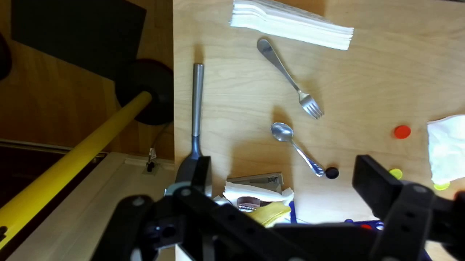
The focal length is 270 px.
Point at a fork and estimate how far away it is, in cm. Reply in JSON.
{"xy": [307, 102], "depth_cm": 55.4}
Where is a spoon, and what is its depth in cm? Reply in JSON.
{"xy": [281, 131], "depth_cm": 58.5}
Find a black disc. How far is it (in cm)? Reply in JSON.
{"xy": [146, 75], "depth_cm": 132.0}
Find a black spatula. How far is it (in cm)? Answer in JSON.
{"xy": [186, 169], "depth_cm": 65.5}
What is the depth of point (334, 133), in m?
0.605
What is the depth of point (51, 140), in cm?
162.1
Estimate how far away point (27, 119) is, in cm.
155.9
